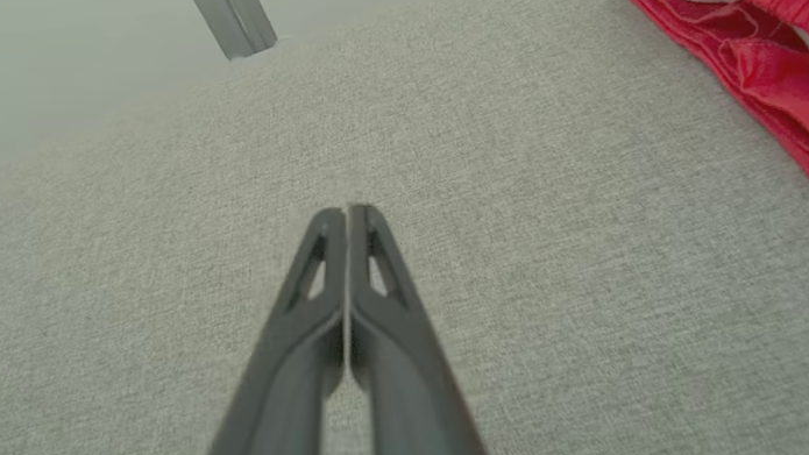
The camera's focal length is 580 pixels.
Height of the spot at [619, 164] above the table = 0 mm.
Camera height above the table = 189 mm.
